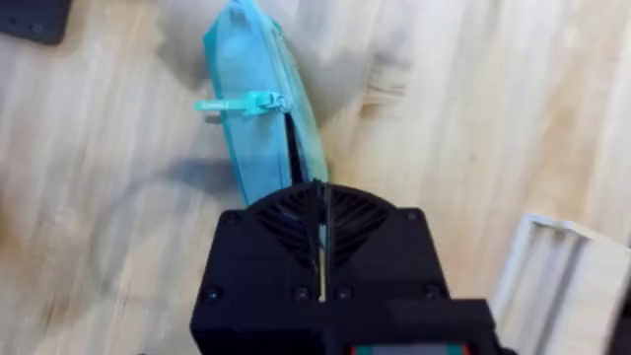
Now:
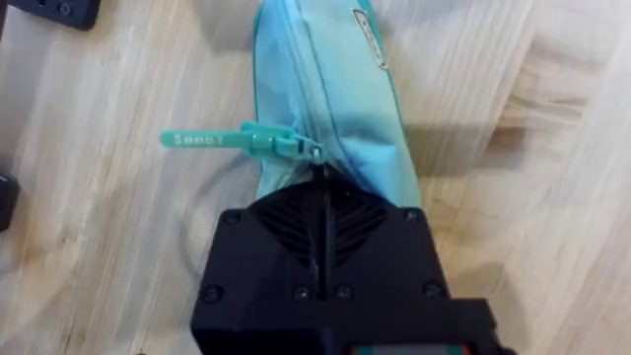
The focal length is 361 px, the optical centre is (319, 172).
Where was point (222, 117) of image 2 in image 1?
[181, 109]
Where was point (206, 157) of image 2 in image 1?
[170, 139]
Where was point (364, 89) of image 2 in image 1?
[295, 76]
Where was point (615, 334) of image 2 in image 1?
[440, 218]
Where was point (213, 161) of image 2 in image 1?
[176, 142]
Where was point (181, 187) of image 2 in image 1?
[151, 165]
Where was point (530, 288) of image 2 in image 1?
[394, 199]
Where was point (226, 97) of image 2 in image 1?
[182, 94]
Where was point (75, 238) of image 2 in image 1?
[52, 220]
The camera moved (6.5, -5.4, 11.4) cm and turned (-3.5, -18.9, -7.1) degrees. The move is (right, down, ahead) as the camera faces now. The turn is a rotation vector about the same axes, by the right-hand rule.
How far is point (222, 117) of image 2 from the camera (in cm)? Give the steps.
In image 1: (181, 109)
Lens distortion: small
With the camera's turn undone = (181, 109) rotated by (3.5, 18.9, 7.1) degrees = (315, 82)
Parallax in x = 315 - 222 = 93 px
Pixels from centre = 315 - 319 = -4 px
Depth = (focal length * move right - pixels from centre * move ahead) / parallax = (361 * 6.5 - (-4) * 11.4) / 93 = (2346.5 - (-45.6)) / 93 = 2392.1 / 93 = 25.7 cm
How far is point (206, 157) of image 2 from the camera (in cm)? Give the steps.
In image 1: (170, 139)
Lens distortion: small
With the camera's turn undone = (170, 139) rotated by (3.5, 18.9, 7.1) degrees = (302, 110)
Parallax in x = 302 - 206 = 96 px
Pixels from centre = 302 - 319 = -17 px
Depth = (focal length * move right - pixels from centre * move ahead) / parallax = (361 * 6.5 - (-17) * 11.4) / 96 = (2346.5 - (-193.8)) / 96 = 2540.3 / 96 = 26.5 cm
